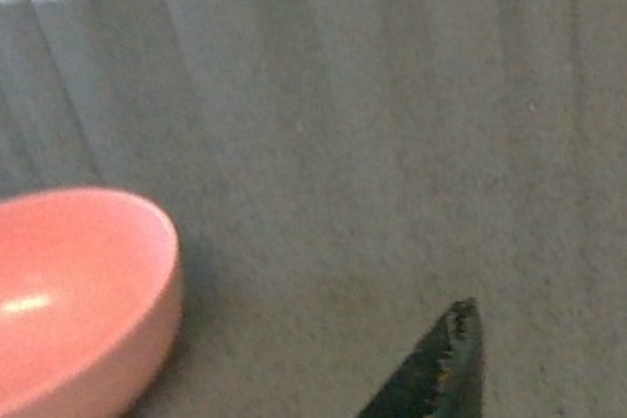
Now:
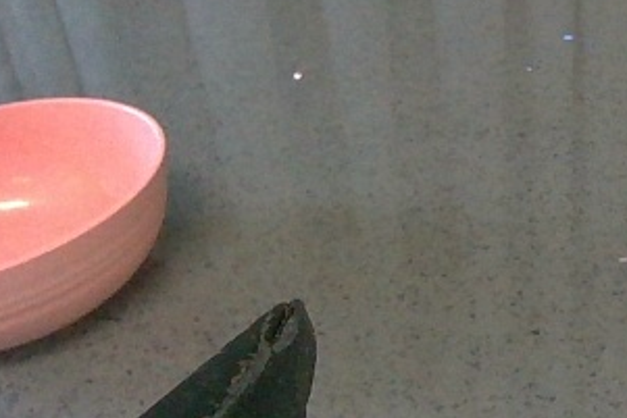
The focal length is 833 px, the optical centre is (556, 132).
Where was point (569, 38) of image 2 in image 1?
[570, 69]
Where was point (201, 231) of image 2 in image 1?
[217, 312]
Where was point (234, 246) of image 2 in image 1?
[252, 327]
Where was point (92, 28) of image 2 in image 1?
[87, 78]
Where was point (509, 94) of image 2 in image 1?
[514, 136]
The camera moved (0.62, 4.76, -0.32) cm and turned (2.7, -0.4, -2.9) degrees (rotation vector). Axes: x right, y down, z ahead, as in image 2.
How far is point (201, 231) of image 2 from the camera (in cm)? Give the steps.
Same point in image 1: (217, 312)
Lens distortion: small
Corrected for the turn = (217, 312) rotated by (-2.7, 0.4, 2.9) degrees = (210, 335)
Shift in y = 335 − 231 = 104 px
Pixels from centre = 335 − 132 = 203 px
Depth = (focal length × move down − pixels from centre × move ahead) ÷ shift = (833 × 4.76 − 203 × (-0.32)) ÷ 104 = (3965.08 − (-64.96)) ÷ 104 = 4030.04 ÷ 104 = 38.8 cm
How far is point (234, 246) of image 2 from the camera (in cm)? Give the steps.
Same point in image 1: (252, 327)
Lens distortion: small
Corrected for the turn = (252, 327) rotated by (-2.7, 0.4, 2.9) degrees = (244, 353)
Shift in y = 353 − 246 = 107 px
Pixels from centre = 353 − 132 = 221 px
Depth = (focal length × move down − pixels from centre × move ahead) ÷ shift = (833 × 4.76 − 221 × (-0.32)) ÷ 107 = (3965.08 − (-70.72)) ÷ 107 = 4035.8 ÷ 107 = 37.7 cm
